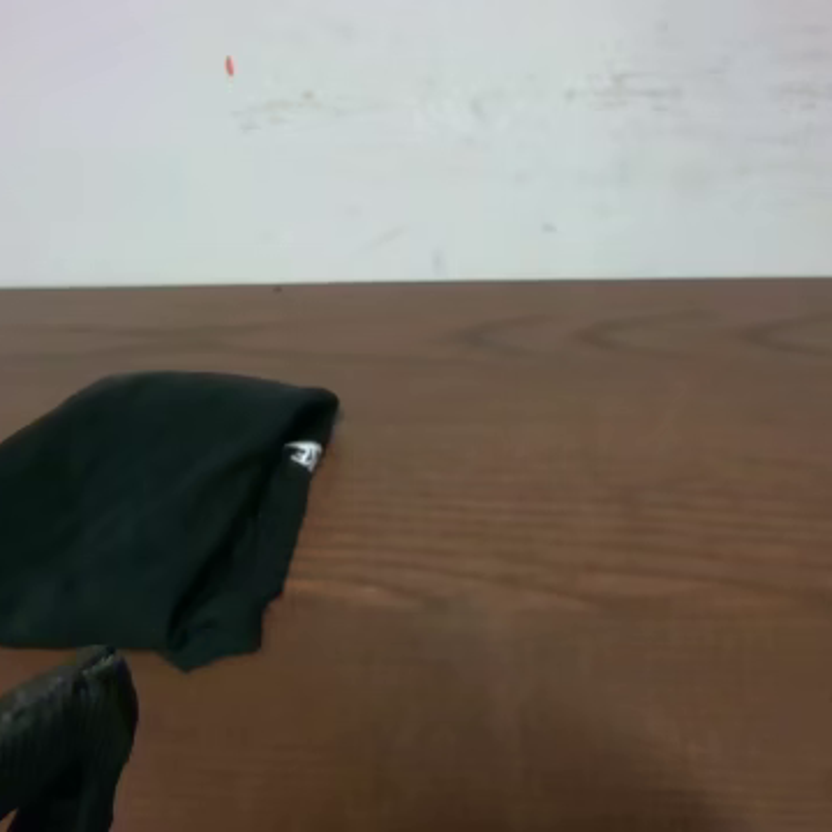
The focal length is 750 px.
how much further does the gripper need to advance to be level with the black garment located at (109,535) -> Moving straight along its axis, the tool tip reaches the level of the black garment located at (109,535) after 19.3 centimeters.
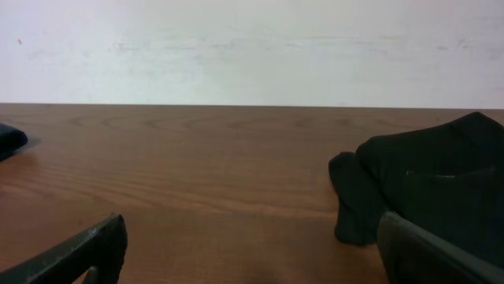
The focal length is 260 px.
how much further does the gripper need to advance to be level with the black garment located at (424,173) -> Moving straight along its axis, the tool tip reaches the level of the black garment located at (424,173) after 18.9 centimeters.
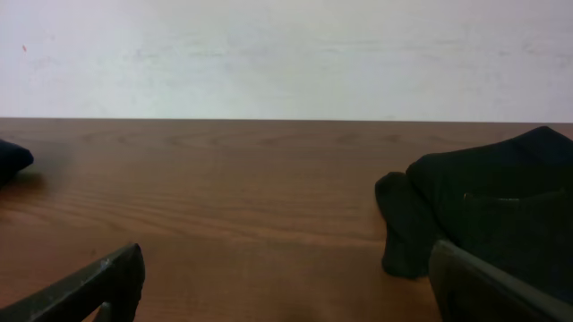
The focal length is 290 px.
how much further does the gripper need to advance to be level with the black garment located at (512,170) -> Moving straight along its axis, the tool tip reaches the level of the black garment located at (512,170) after 21.9 centimeters.
